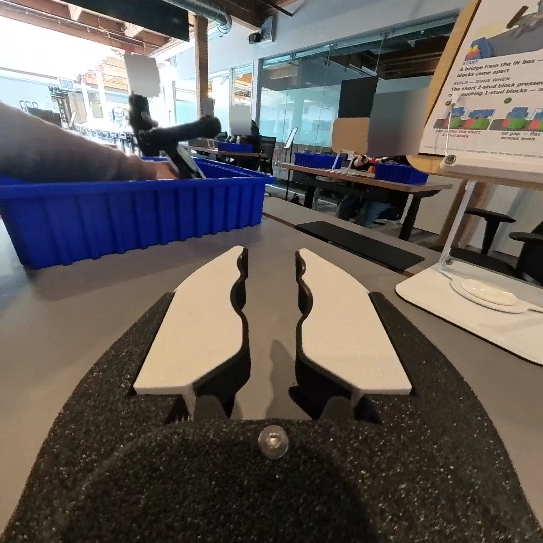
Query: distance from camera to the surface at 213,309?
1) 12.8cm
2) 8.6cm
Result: 2
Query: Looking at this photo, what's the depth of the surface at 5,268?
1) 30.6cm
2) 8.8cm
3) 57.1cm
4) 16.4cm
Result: 1
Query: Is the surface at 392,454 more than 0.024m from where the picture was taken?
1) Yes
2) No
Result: 1
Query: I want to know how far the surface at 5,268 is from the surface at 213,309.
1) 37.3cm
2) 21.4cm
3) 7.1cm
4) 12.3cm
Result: 1
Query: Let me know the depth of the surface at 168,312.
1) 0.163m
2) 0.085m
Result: 2
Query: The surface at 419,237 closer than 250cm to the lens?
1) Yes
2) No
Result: 2
